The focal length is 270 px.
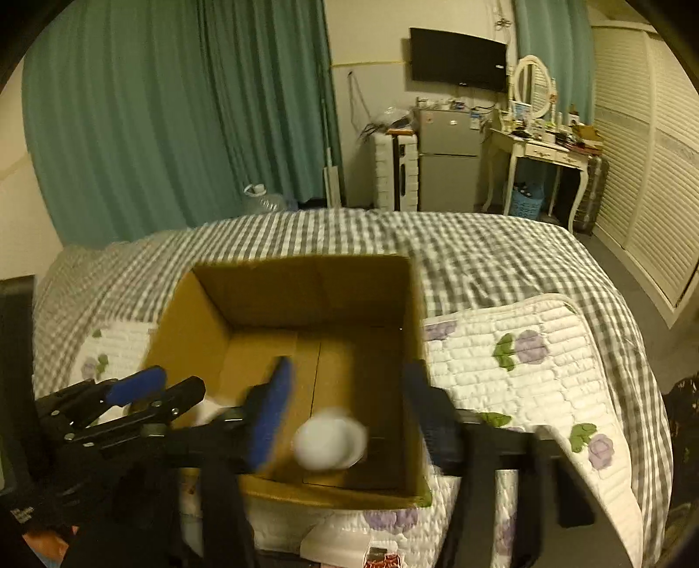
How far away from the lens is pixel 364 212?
0.46 meters

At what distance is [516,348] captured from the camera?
0.26 meters

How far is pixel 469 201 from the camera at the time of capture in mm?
1711

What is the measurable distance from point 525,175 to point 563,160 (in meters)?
0.40

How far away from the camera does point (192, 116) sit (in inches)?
51.53

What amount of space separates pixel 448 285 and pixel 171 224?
154.5 cm

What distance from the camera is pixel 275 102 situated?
1.64 meters

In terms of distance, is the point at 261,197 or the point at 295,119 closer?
the point at 261,197

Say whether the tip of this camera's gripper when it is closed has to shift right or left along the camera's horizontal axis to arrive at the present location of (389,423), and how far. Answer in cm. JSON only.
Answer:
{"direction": "right", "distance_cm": 3.6}

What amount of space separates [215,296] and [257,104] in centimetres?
210.8

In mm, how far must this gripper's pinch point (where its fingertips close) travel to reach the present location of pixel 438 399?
49

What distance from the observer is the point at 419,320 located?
179 mm

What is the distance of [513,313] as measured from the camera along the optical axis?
283mm

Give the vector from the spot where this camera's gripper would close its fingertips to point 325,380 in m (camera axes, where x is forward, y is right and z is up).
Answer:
(0.137, -0.026, -0.053)

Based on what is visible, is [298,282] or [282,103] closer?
[298,282]

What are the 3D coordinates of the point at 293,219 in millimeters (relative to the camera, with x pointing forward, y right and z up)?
(464, -99, 132)

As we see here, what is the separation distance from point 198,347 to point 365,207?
2106 millimetres

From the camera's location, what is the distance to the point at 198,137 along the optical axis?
1430mm

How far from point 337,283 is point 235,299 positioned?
11.4 cm

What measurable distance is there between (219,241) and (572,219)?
235.0 centimetres

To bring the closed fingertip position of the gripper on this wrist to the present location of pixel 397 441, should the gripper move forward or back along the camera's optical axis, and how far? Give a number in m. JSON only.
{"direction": "forward", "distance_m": 0.088}

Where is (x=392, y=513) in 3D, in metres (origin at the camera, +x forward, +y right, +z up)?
(0.176, 0.038, -0.192)

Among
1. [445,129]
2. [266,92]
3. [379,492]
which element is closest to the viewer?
[379,492]

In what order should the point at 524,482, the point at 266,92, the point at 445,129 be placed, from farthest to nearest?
the point at 266,92 > the point at 445,129 > the point at 524,482

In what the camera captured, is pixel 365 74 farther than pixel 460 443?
Yes

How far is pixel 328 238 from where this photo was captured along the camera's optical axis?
41.4 cm

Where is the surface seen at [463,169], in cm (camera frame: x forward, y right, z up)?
(155.3, 76.1, 83.1)
